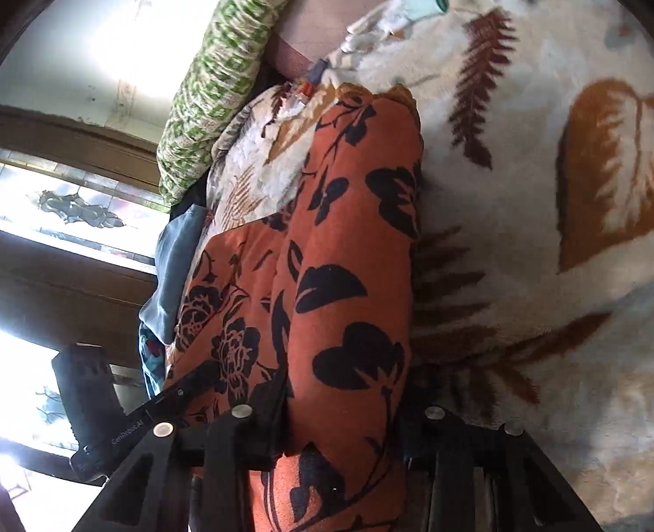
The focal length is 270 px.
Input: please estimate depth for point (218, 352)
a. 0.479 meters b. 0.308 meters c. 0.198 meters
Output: c
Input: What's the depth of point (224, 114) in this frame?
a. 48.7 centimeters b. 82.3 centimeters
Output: a
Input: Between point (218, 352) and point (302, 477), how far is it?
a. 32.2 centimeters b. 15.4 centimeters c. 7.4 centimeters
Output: b
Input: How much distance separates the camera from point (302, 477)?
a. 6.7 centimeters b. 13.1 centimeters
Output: a
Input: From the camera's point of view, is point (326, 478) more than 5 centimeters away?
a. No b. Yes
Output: b
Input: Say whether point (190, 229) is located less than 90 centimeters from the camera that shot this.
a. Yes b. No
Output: a
